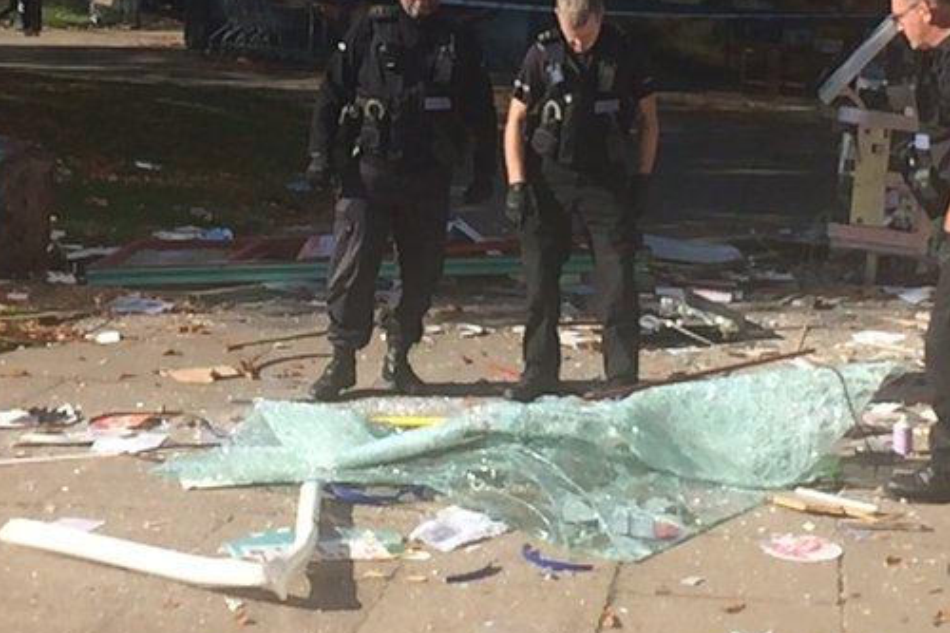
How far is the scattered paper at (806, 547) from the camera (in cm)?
609.8
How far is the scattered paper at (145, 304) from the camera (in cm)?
980.5
